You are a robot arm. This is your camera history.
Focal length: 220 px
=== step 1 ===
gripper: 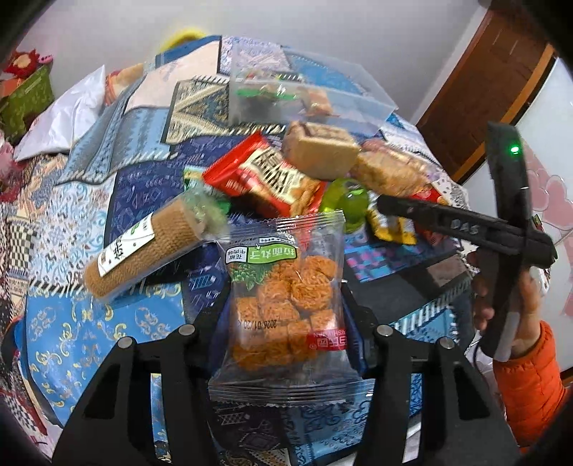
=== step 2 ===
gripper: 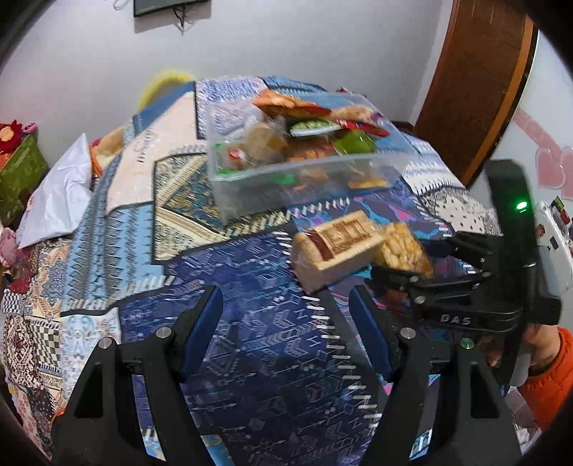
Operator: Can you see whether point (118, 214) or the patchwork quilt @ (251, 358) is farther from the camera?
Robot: Point (118, 214)
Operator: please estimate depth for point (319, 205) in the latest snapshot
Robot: Around 26.3 centimeters
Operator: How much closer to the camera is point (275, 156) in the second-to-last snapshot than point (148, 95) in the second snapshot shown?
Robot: 68.4 centimeters
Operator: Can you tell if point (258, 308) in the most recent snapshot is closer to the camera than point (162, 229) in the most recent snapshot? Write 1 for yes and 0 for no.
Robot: 1
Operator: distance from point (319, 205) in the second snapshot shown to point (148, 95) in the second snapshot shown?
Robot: Around 126.3 centimeters
